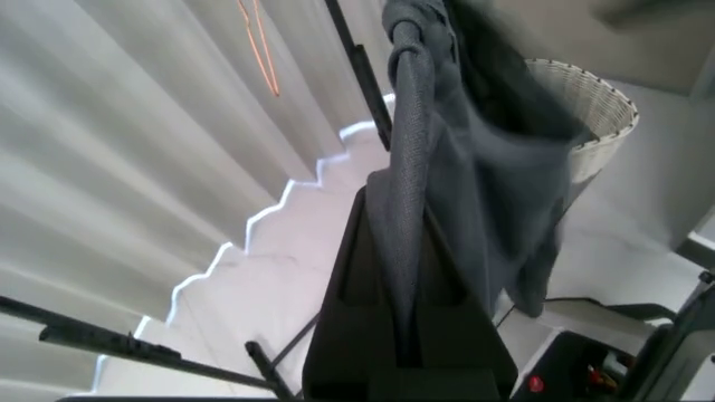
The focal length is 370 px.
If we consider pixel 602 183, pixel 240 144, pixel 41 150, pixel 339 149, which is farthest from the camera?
pixel 339 149

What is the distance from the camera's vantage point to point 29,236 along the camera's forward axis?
1036mm

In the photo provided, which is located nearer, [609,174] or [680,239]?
[680,239]

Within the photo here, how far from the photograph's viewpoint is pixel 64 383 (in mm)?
1314

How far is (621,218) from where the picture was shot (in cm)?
108.8

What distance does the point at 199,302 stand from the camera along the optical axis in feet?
4.748

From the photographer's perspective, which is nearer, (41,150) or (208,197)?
(41,150)

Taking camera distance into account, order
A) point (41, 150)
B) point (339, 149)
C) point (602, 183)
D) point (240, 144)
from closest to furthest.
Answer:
1. point (41, 150)
2. point (602, 183)
3. point (240, 144)
4. point (339, 149)

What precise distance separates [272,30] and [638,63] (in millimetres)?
1282

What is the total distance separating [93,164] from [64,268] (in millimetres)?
355

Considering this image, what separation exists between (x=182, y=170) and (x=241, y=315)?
1.858ft

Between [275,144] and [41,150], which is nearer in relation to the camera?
[41,150]

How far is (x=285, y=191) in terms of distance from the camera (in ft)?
5.224

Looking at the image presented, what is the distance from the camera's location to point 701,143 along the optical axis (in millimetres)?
1138

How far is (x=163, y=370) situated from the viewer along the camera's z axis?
1323mm

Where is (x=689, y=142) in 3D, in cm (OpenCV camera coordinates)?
(107.3, -19.5, 115.0)

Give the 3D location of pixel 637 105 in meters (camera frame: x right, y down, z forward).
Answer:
(1.007, -0.348, 1.279)

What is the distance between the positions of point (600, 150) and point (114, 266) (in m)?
1.486

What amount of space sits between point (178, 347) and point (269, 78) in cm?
104.7

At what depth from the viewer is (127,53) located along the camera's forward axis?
974 mm

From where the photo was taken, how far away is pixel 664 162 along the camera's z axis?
3.739ft

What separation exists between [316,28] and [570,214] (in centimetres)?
105.6

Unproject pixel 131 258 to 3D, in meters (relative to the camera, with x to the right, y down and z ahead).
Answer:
(-0.798, 0.198, 1.292)
